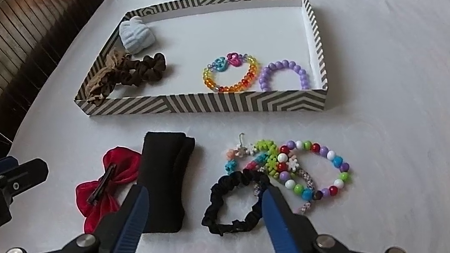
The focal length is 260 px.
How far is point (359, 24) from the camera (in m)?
0.323
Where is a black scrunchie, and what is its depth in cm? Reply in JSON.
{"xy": [243, 178], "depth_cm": 22.6}
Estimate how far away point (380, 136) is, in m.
0.225
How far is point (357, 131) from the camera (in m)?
0.237
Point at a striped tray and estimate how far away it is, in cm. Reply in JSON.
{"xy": [312, 99], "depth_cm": 24.5}
